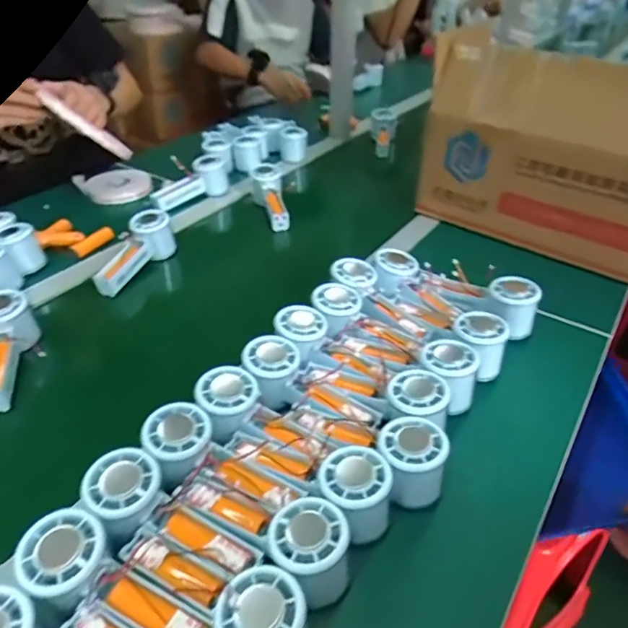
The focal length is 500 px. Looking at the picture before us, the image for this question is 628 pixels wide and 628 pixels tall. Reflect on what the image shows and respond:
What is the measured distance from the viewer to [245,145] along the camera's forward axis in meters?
0.991

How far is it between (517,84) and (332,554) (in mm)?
696

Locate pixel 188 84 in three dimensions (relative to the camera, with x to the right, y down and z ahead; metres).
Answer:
(-0.419, -0.764, 1.645)

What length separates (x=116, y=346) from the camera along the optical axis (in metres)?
0.962

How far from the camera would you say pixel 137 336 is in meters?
0.981

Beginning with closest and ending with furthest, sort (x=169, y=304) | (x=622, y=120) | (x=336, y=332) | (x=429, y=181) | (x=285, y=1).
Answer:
(x=336, y=332), (x=622, y=120), (x=429, y=181), (x=169, y=304), (x=285, y=1)

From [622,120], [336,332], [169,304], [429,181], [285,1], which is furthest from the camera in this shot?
[285,1]

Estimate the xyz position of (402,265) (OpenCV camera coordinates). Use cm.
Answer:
(11.1, -6.1, 62.2)

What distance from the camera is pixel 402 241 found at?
3.443ft

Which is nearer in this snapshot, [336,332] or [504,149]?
[336,332]

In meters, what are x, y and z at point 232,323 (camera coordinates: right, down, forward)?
(-0.172, 0.020, 1.039)

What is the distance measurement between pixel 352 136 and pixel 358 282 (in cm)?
70.0

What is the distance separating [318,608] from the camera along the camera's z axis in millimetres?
365

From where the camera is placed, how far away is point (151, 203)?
0.870 meters

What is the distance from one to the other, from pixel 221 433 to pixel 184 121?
156.0cm

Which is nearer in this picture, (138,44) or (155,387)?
(155,387)

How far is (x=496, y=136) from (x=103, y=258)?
58.0cm

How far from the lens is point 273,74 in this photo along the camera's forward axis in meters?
1.304

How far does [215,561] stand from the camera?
0.363m

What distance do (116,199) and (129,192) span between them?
27mm

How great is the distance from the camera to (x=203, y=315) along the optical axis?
101.9 cm

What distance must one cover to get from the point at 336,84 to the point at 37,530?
3.394 feet

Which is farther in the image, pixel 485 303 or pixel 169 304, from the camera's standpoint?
pixel 169 304
